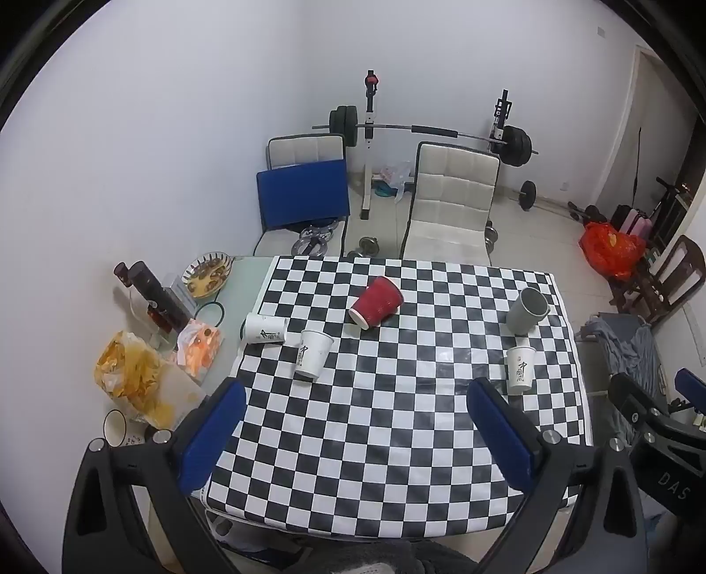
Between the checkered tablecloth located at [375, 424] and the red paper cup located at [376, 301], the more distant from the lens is the red paper cup.
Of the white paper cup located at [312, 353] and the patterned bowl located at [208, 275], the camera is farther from the patterned bowl.
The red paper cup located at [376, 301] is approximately 8 centimetres in width.
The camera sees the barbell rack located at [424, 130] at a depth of 161 centimetres.
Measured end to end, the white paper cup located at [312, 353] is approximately 10 centimetres.
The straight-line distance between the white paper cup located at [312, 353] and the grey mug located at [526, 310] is 49 centimetres.
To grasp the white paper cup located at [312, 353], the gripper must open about 6 centimetres.
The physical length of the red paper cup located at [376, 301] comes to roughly 12 centimetres.
